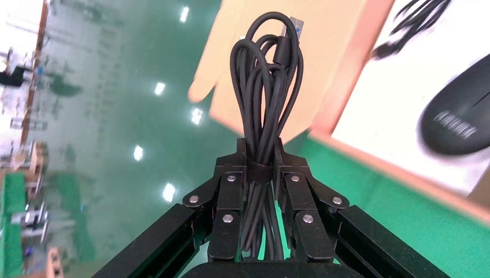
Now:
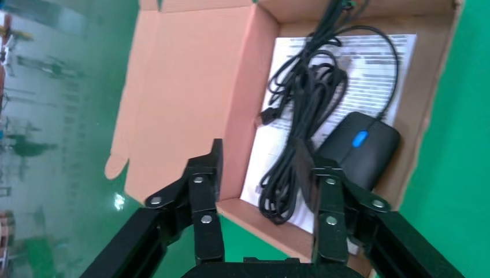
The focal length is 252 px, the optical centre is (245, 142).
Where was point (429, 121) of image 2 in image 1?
out of view
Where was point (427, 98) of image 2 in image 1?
out of view
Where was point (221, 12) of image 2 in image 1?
out of view
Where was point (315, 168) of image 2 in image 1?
on the gripper
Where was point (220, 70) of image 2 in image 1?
out of view
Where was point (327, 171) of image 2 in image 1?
on the gripper
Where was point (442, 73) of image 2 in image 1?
out of view
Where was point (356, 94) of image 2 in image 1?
out of view
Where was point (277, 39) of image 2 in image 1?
out of view
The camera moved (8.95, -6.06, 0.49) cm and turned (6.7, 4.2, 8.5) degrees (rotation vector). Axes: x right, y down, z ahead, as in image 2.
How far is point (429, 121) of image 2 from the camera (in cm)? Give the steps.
In image 1: out of view, so can't triangulate
Depth ≈ 21.0 cm
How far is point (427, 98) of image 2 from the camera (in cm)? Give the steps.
In image 1: out of view, so can't triangulate
Depth ≈ 21.0 cm
